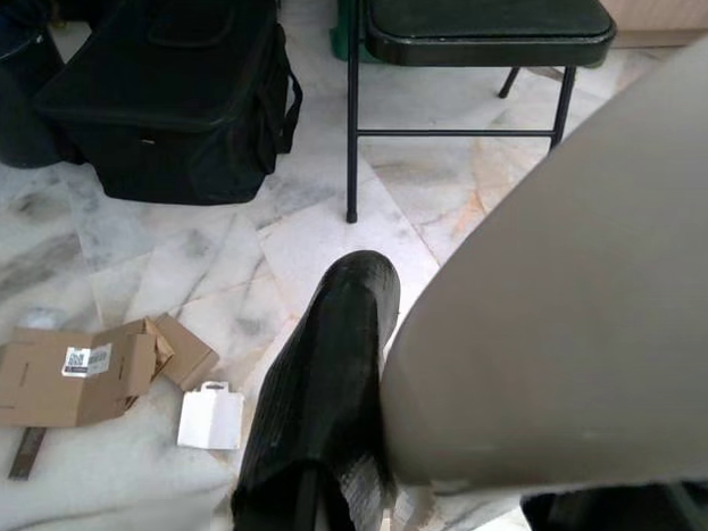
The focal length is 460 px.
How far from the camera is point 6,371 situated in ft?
2.286

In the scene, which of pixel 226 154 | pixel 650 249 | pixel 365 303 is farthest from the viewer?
pixel 226 154

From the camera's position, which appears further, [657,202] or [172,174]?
[172,174]

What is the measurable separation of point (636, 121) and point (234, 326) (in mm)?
784

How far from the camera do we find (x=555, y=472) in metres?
0.067

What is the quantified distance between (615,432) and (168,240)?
2.992ft

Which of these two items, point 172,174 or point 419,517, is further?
point 172,174

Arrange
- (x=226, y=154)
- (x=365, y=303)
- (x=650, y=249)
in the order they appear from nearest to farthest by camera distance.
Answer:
1. (x=650, y=249)
2. (x=365, y=303)
3. (x=226, y=154)

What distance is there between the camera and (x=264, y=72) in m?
0.849

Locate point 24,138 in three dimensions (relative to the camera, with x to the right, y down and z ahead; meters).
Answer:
(-0.651, -0.251, 0.908)

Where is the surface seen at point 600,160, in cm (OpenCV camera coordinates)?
(3.6, -1.5, 6.6)

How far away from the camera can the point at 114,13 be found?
2.972ft

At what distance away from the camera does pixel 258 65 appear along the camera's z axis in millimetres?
832

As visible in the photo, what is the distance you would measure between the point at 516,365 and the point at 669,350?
0.019 metres

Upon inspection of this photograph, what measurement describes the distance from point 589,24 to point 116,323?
875 millimetres

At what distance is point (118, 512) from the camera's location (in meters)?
0.648

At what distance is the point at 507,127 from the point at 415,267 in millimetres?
450

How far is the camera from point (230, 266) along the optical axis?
0.856m

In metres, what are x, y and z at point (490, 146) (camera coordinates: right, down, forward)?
(0.304, -0.266, 1.019)

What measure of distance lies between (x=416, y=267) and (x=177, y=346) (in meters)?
0.431

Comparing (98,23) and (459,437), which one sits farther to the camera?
(98,23)

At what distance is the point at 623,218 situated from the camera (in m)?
0.063

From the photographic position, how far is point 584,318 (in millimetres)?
64
